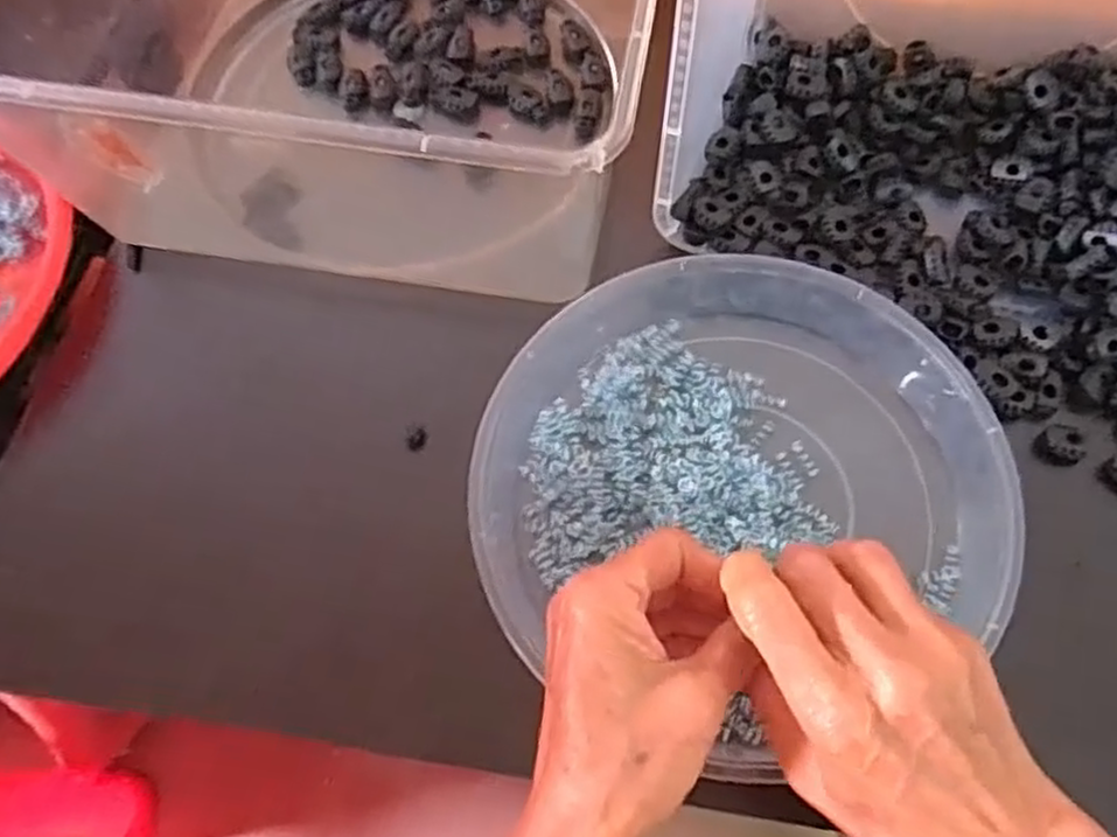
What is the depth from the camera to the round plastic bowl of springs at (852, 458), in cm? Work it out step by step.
Edges: (466, 482), (1020, 482)
True size across the view ≈ 25.7 cm
Apparent size = 1020 - 466 = 554 px
Focal length ≈ 850 px
Depth = focal length * true size / apparent size = 850 * 25.7 / 554 = 39.4 cm
